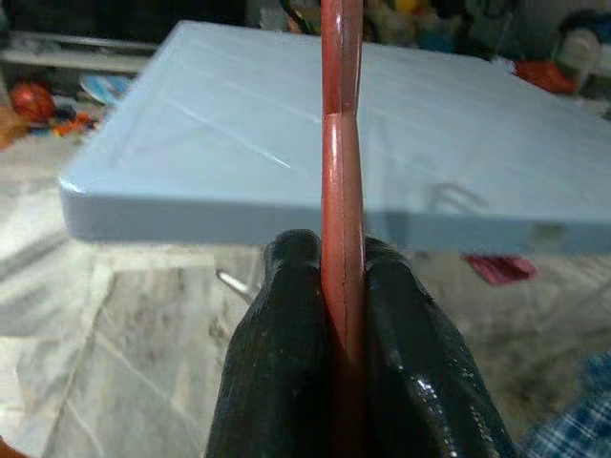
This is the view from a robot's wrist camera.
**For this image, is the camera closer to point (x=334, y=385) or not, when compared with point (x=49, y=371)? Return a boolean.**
True

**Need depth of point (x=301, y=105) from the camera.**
I'd say 45.5 centimetres.

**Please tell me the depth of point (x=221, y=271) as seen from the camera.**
The depth is 121.7 centimetres.

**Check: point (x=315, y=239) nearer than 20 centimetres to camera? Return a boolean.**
True

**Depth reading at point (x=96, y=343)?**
It's roughly 96.1 centimetres from the lens.

